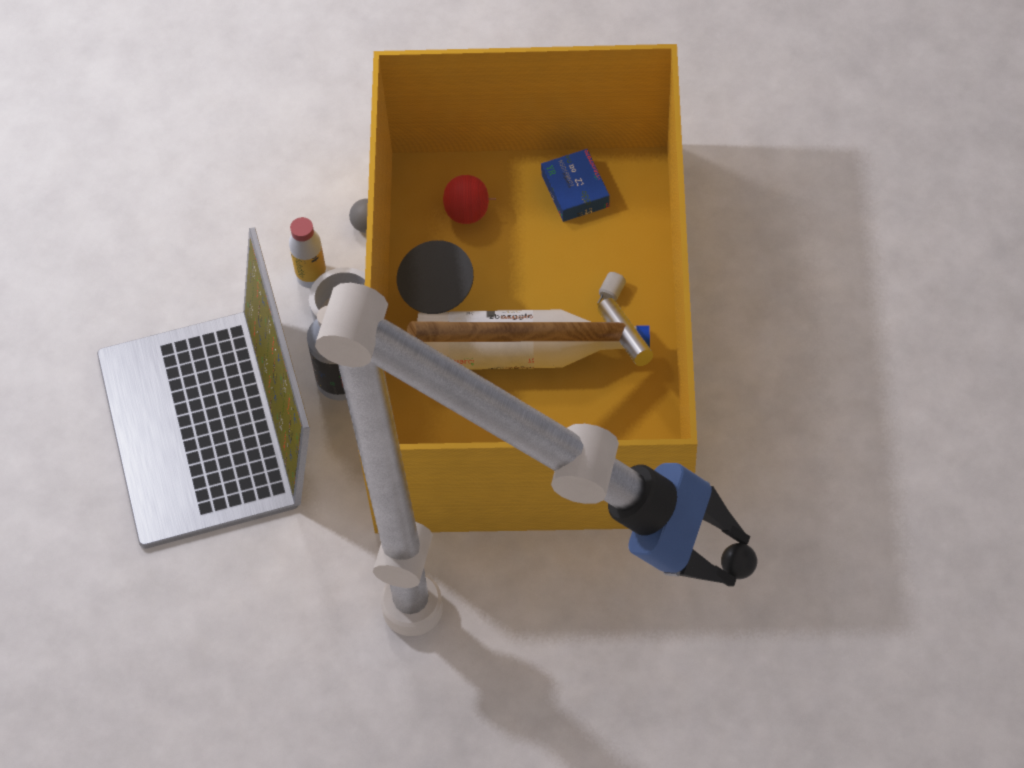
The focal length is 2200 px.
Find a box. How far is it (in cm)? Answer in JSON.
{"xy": [575, 185], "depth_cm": 301.5}
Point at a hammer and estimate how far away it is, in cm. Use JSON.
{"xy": [543, 332], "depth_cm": 277.7}
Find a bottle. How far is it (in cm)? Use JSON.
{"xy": [306, 252], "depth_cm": 291.2}
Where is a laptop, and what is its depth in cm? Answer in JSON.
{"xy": [209, 419], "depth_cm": 287.0}
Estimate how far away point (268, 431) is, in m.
2.859
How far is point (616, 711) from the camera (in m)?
2.660
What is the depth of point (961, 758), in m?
2.615
